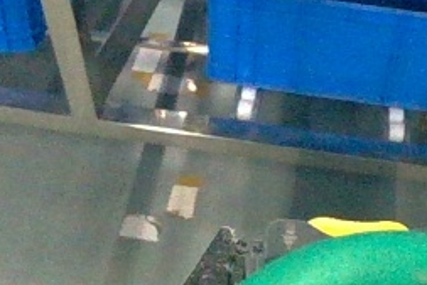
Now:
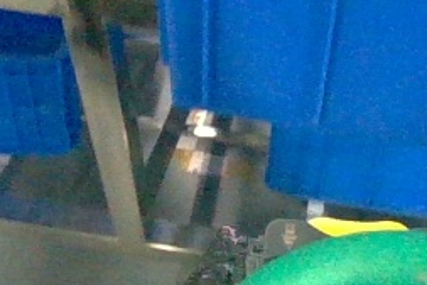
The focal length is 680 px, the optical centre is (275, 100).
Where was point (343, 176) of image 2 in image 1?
[271, 63]
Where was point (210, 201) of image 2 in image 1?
hidden
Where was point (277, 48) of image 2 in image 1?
out of view
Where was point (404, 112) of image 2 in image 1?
out of view
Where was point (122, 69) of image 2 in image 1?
out of view
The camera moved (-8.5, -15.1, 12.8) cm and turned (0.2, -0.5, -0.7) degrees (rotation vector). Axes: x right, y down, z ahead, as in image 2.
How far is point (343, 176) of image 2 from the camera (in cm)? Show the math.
In image 1: (271, 63)
Lens distortion: small
Without the rotation = (271, 63) rotated by (-0.2, 0.5, 0.7) degrees = (277, 65)
Parallax in y = 65 − 176 = -111 px
Pixels from centre = 65 − 100 = -35 px
Depth = (focal length × move down − pixels from centre × move ahead) / parallax = (680 × (-15.1) − (-35) × 12.8) / (-111) = (-10268 − (-448)) / (-111) = -9820 / (-111) = 88.5 cm
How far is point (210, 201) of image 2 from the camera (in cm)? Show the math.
In image 1: hidden, so can't triangulate
Depth by eye ≈ 120.4 cm
